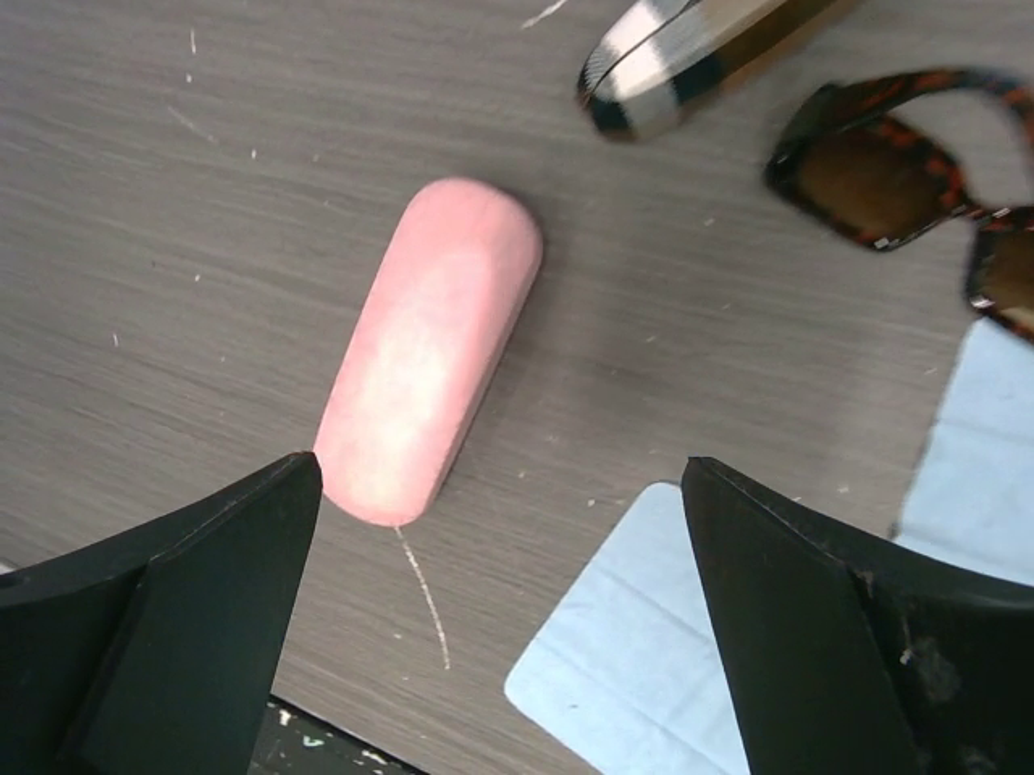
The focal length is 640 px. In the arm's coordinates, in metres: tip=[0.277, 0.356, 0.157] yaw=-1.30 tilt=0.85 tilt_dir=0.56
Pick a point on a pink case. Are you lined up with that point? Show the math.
Pink case: at (461, 262)
Where the gripper would land if it went straight down: (601, 414)
Error right in the image ≈ -0.051 m
Error up in the image ≈ 0.064 m
Image right, in the arm's axes = (cos(yaw), sin(yaw)) = (cos(-1.30), sin(-1.30)) = (0.267, -0.964)
Image up, in the arm's axes = (-sin(yaw), cos(yaw)) = (0.964, 0.267)
Move = error right × image right + error up × image up = -0.051 × (0.267, -0.964) + 0.064 × (0.964, 0.267) = (0.048, 0.066) m
New position = tip + move = (0.277, 0.356) + (0.048, 0.066) = (0.325, 0.422) m
Distance to move = √(0.048² + 0.066²) = 0.082 m
Lined up (within 0.02 m)? 0.082 ≥ 0.02, so no
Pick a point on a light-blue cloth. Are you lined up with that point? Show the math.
Light-blue cloth: at (619, 677)
Where the gripper would land if it went straight down: (601, 414)
Error right in the image ≈ 0.009 m
Error up in the image ≈ -0.124 m
Image right, in the arm's axes = (cos(yaw), sin(yaw)) = (cos(-1.30), sin(-1.30)) = (0.267, -0.964)
Image up, in the arm's axes = (-sin(yaw), cos(yaw)) = (0.964, 0.267)
Move = error right × image right + error up × image up = 0.009 × (0.267, -0.964) + (-0.124) × (0.964, 0.267) = (-0.117, -0.042) m
New position = tip + move = (0.277, 0.356) + (-0.117, -0.042) = (0.160, 0.314) m
Distance to move = √((-0.117)² + (-0.042)²) = 0.124 m
Lined up (within 0.02 m)? 0.124 ≥ 0.02, so no
